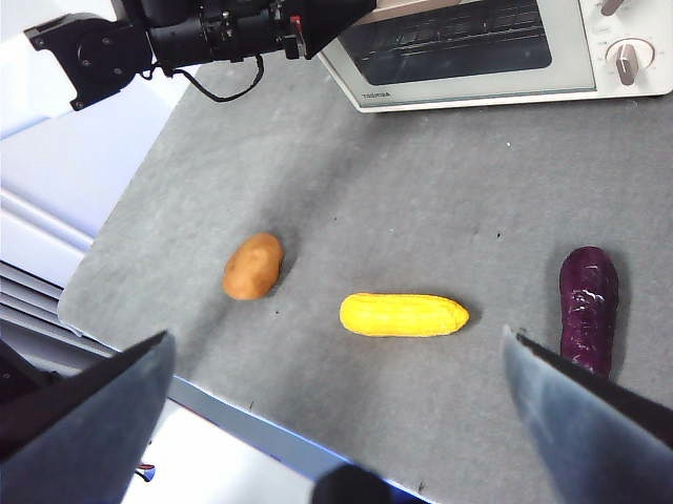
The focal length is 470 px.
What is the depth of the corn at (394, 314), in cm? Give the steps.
Real size ≈ 12.9 cm
Endpoints: (340, 313), (468, 316)
Size in pixels = √((468 − 340)² + (316 − 313)²) = 128 px
Depth = focal length × real size / size in pixels = 470 × 12.9 / 128 = 47.4 cm
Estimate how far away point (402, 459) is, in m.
0.428
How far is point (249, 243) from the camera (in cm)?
59.9
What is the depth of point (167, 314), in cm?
69.4
